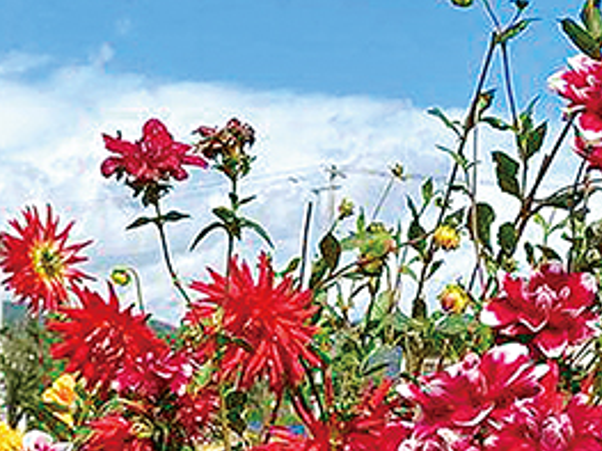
Measured from the camera, the red dahlia at (255, 326) is 1.91 meters away.
To fit around the red dahlia at (255, 326), the fingers should spread 0.11 meters.
